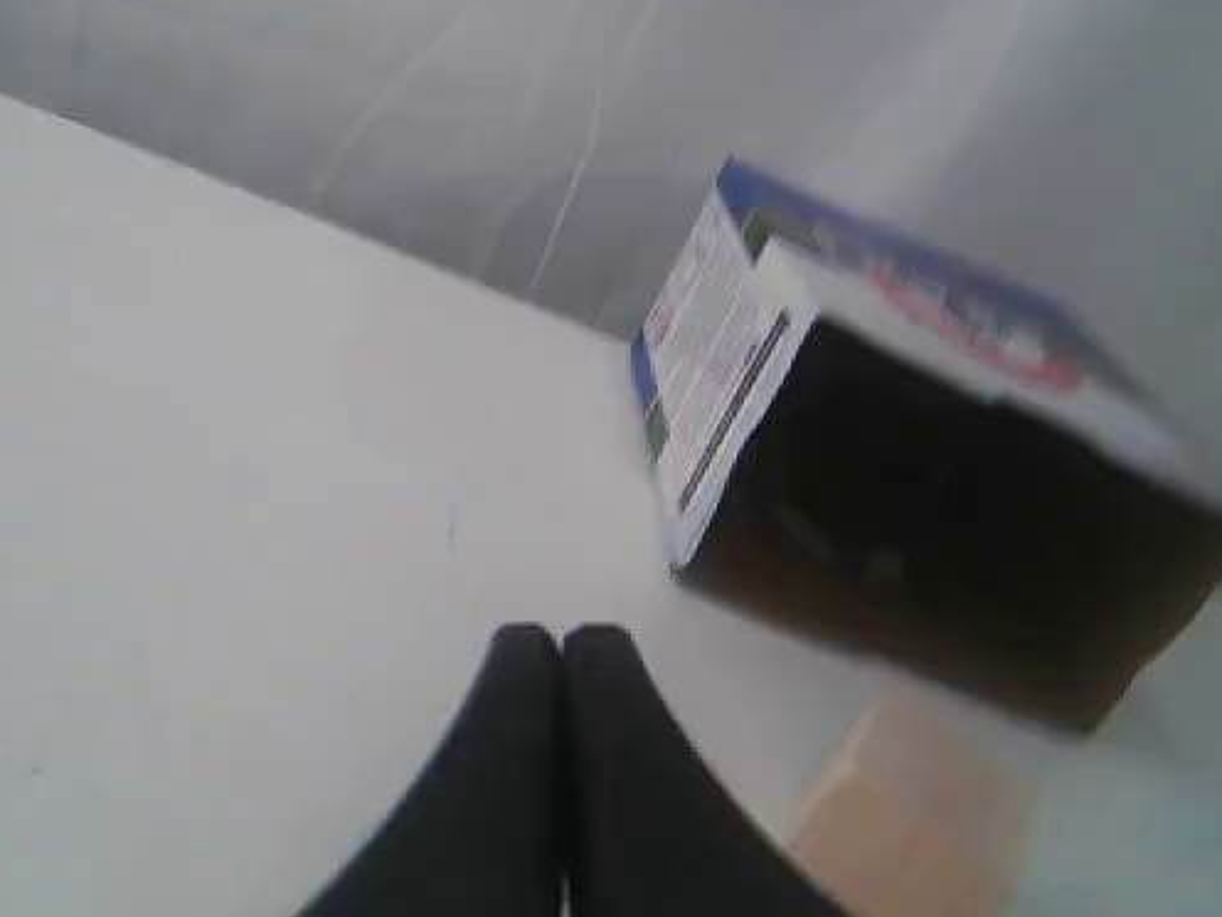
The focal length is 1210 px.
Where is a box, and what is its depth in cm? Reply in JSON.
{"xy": [915, 469], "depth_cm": 52.2}
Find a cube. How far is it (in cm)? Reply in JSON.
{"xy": [910, 831], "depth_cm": 37.9}
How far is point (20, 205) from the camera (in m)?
0.578
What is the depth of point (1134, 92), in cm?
72.0
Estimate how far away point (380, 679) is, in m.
0.408
